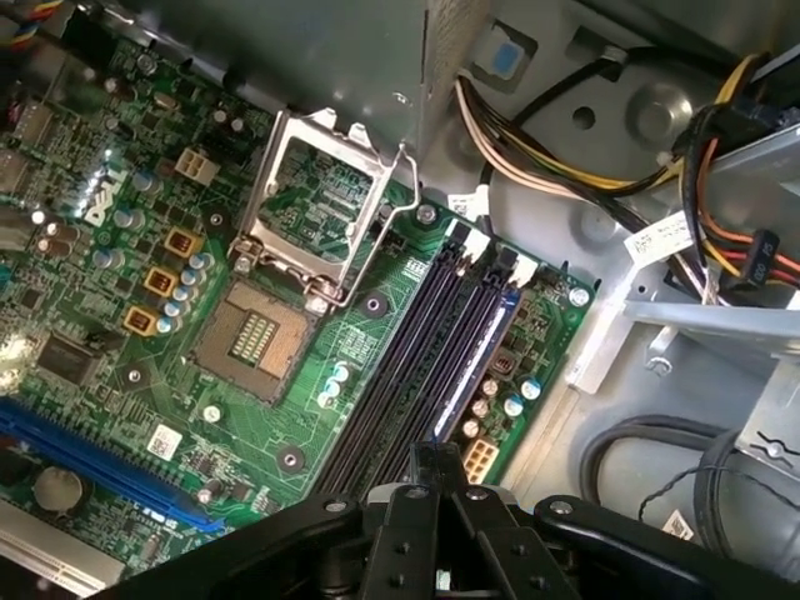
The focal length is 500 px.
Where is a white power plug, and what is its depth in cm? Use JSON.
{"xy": [476, 460], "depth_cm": 19.7}
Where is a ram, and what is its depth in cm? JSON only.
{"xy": [489, 341], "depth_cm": 17.7}
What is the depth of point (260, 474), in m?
0.209
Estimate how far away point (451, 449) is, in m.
0.147
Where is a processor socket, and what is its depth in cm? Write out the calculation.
Position in the image: (258, 338)
Endpoints: (210, 316), (295, 363)
Apparent size = √((295 - 210)² + (363 - 316)²) = 97 px
True size ≈ 4.1 cm
Distance from the camera = focal length · true size / apparent size = 500 · 4.1 / 97 = 21.1 cm
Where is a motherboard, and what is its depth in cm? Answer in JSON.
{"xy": [375, 306], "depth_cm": 20.6}
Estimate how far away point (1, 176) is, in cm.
19.9
